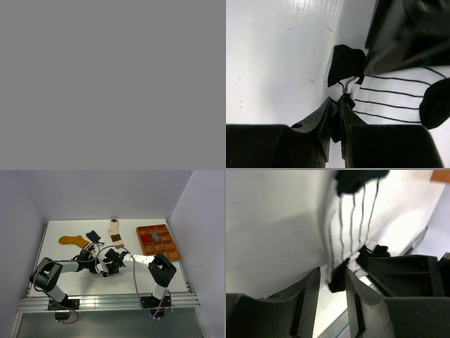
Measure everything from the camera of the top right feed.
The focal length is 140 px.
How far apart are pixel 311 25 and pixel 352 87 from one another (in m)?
0.076

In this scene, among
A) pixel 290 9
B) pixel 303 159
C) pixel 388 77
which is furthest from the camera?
pixel 388 77

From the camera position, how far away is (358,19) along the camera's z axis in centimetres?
13.4

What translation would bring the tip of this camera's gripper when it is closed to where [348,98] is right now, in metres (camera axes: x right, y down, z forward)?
(0.014, -0.002, 0.001)

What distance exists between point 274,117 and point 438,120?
0.202 metres

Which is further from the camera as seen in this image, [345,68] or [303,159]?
[345,68]

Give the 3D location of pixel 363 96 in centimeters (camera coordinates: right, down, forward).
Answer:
(2.7, 1.6, 16.5)

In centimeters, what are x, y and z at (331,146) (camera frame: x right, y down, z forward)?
(-1.4, 9.0, 19.5)

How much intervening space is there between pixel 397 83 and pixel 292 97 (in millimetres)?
125

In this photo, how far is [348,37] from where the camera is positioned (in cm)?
14.0

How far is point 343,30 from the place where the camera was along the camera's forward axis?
0.451 ft

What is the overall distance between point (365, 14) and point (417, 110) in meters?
0.127

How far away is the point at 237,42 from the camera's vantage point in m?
0.137

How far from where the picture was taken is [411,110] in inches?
6.64

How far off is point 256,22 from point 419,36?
14.0 cm

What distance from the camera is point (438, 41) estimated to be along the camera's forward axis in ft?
0.239

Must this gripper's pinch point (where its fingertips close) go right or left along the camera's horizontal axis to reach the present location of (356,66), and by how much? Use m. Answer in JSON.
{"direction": "right", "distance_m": 0.021}

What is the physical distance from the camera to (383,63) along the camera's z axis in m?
0.103

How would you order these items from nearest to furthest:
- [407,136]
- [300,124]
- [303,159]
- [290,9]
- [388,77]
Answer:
[407,136] → [303,159] → [300,124] → [290,9] → [388,77]

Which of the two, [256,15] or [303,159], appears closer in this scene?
[303,159]

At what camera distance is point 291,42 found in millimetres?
139

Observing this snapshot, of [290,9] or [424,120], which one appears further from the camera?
[424,120]

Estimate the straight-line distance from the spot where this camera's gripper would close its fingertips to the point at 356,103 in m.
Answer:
0.032

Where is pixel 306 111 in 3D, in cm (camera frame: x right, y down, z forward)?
(-4.2, 3.5, 17.1)

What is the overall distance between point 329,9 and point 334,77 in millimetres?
66

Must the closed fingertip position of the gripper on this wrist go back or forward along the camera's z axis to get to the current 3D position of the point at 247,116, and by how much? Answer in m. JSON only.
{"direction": "forward", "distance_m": 0.021}

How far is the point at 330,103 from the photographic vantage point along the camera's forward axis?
131mm
